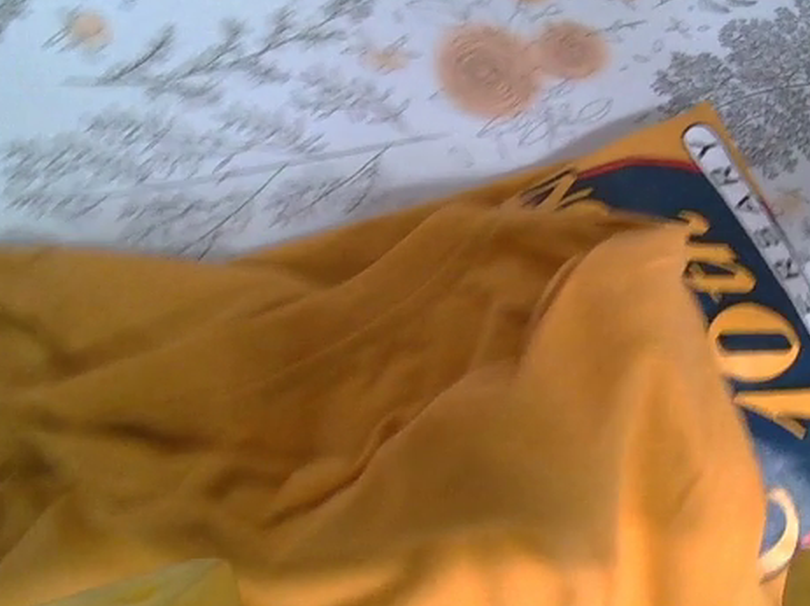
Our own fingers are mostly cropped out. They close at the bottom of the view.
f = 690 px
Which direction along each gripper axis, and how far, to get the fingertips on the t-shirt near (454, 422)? Move the gripper 0.5 inches left, 0.8 inches down and 2.8 inches forward.
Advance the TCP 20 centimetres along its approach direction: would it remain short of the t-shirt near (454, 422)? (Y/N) N
